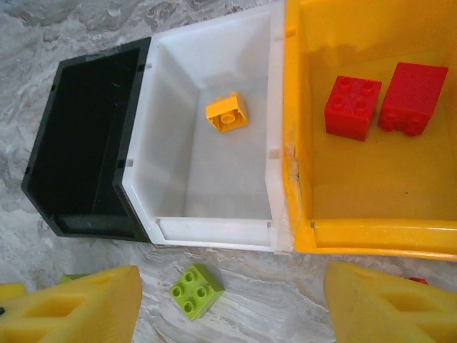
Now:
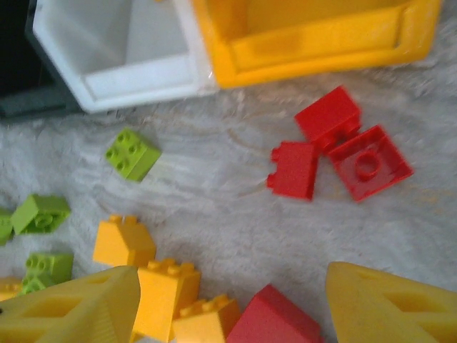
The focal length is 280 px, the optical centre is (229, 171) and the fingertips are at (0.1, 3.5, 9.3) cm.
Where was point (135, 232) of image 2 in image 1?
out of view
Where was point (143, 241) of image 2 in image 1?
out of view
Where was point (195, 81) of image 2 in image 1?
[273, 245]
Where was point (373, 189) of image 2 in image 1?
out of view
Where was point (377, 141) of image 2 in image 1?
out of view
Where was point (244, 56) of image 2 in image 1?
[325, 235]
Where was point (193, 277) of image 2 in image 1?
out of view
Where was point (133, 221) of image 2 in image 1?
out of view
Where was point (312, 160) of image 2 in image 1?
out of view
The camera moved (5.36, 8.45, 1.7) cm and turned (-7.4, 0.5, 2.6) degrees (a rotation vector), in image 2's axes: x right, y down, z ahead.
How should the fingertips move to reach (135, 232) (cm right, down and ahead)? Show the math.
Same point in image 1: out of view, so can't triangulate
Estimated depth ≈ 20.8 cm
Right of the camera = (x - centre x) * depth / focal length = (135 - 229) * 20.8 / 280 = -7.0 cm
Down from the camera = (y - centre y) * depth / focal length = (232 - 171) * 20.8 / 280 = 4.5 cm
Offset = (right, down, depth) - fingertips = (-7.0, 4.5, 20.8) - (0.1, 3.5, 9.3) = (-7.1, 1.0, 11.5) cm
If I closed now, would that point be between the fingertips? no
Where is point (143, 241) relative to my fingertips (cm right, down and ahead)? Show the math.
Same point in image 1: out of view, so can't triangulate
Estimated depth ≈ 20.8 cm
Right of the camera = (x - centre x) * depth / focal length = (143 - 229) * 20.8 / 280 = -6.4 cm
Down from the camera = (y - centre y) * depth / focal length = (241 - 171) * 20.8 / 280 = 5.2 cm
Offset = (right, down, depth) - fingertips = (-6.4, 5.2, 20.8) - (0.1, 3.5, 9.3) = (-6.5, 1.7, 11.5) cm
If I closed now, would that point be between the fingertips? no
